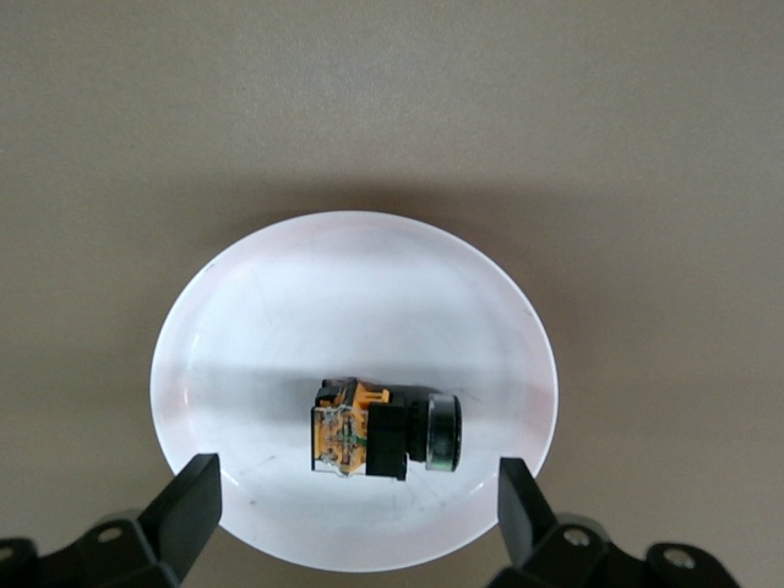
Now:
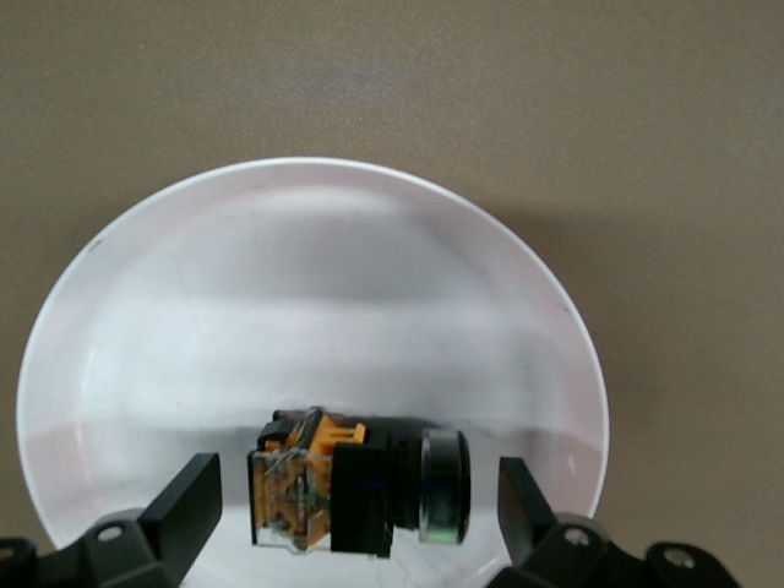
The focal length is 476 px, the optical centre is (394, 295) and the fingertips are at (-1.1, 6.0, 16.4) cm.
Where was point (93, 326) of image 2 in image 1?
[198, 319]
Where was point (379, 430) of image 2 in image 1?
[398, 394]
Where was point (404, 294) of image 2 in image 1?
[418, 299]
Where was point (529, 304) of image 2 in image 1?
[505, 308]
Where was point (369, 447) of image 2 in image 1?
[392, 405]
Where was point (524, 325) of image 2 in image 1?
[501, 320]
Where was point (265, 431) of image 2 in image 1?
[319, 394]
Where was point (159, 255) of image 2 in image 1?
[245, 270]
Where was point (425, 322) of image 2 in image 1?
[432, 319]
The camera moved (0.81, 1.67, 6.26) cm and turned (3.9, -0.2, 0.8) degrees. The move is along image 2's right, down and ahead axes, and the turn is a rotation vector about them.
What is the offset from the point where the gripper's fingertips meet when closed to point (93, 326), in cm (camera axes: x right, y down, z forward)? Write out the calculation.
In image 1: (198, 319)
Lens distortion: small
With the camera's turn undone = (198, 319) rotated by (-3.9, 0.2, -0.8) degrees = (199, 354)
Shift in x = 199 - 93 = 106 px
Pixels from centre = 199 - 394 = -195 px
Depth = (focal length · move right - pixels from centre · move ahead) / shift = (476 · 0.81 - (-195) · 6.26) / 106 = (385.56 - (-1220.7)) / 106 = 1606.26 / 106 = 15.2 cm
Right of the camera = (x - centre x) · depth / focal length = (93 - 394) · 15.2 / 476 = -9.6 cm
Down from the camera = (y - centre y) · depth / focal length = (326 - 295) · 15.2 / 476 = 1.0 cm
From the fingertips = (right, down, depth) - fingertips = (-9.6, 1.0, 15.2) - (-1.1, 6.0, 16.4) = (-8.5, -5.0, -1.2) cm
Would closing now pinch that exact spot? no
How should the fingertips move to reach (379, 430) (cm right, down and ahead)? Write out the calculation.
In image 1: (398, 394)
Lens distortion: small
With the camera's turn undone = (398, 394) rotated by (-3.9, 0.2, -0.8) degrees = (401, 428)
Shift in x = 401 - 379 = 22 px
Pixels from centre = 401 - 394 = 7 px
Depth = (focal length · move right - pixels from centre · move ahead) / shift = (476 · 0.81 - 7 · 6.26) / 22 = (385.56 - 43.82) / 22 = 341.74 / 22 = 15.5 cm
Right of the camera = (x - centre x) · depth / focal length = (379 - 394) · 15.5 / 476 = -0.5 cm
Down from the camera = (y - centre y) · depth / focal length = (430 - 295) · 15.5 / 476 = 4.4 cm
From the fingertips = (right, down, depth) - fingertips = (-0.5, 4.4, 15.5) - (-1.1, 6.0, 16.4) = (0.6, -1.6, -0.9) cm
Would closing now pinch that exact spot? maybe
